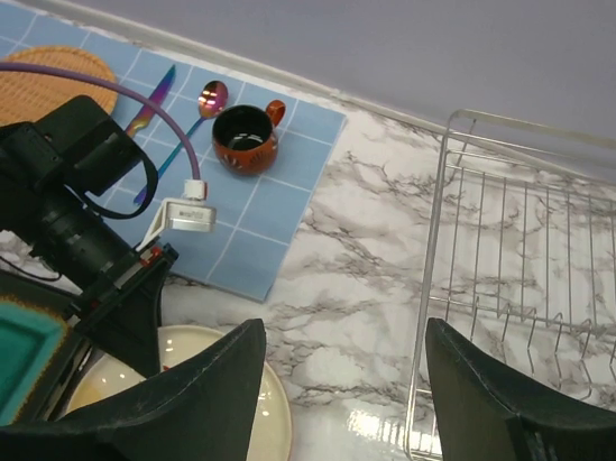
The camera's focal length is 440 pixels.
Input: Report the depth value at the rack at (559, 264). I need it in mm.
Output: 579
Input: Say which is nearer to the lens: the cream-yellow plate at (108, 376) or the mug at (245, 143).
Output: cream-yellow plate
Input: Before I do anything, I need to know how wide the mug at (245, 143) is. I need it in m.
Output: 0.078
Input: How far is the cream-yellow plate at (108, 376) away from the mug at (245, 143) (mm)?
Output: 323
